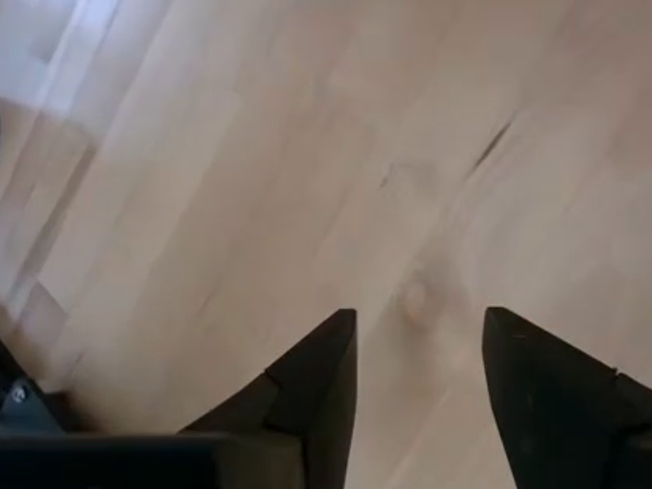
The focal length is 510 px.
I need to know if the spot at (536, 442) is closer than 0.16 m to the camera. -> Yes.
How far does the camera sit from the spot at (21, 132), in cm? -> Around 41.3 cm.
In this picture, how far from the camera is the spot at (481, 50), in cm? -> Around 23.2 cm.
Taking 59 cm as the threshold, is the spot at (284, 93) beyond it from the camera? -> No.
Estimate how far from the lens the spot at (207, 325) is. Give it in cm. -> Around 30.0 cm.
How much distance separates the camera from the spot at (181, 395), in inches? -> Around 12.0 in.
